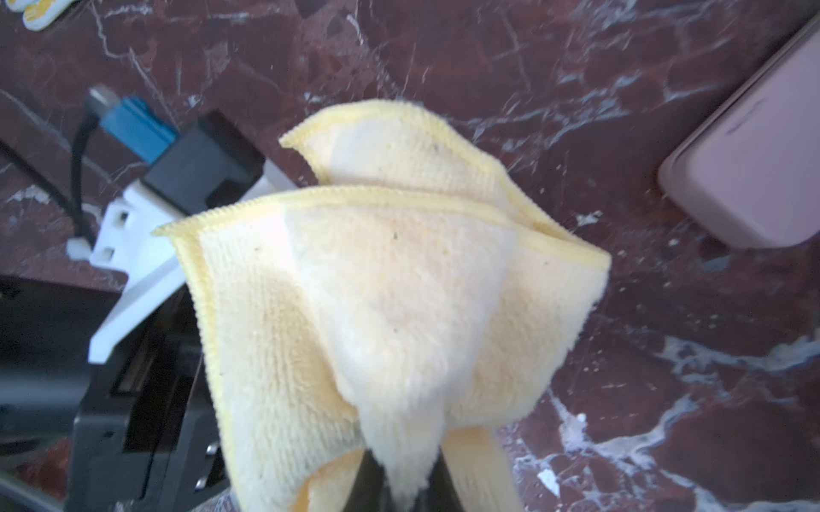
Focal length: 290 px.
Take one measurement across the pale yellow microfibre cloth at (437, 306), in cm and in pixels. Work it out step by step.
Physical size ≈ 12.3 cm
Opposite edges: (195, 306), (592, 306)
Size in the image = 592 - 195 = 397 px
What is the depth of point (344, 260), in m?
0.075
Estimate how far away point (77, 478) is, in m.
0.098
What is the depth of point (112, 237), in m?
0.108
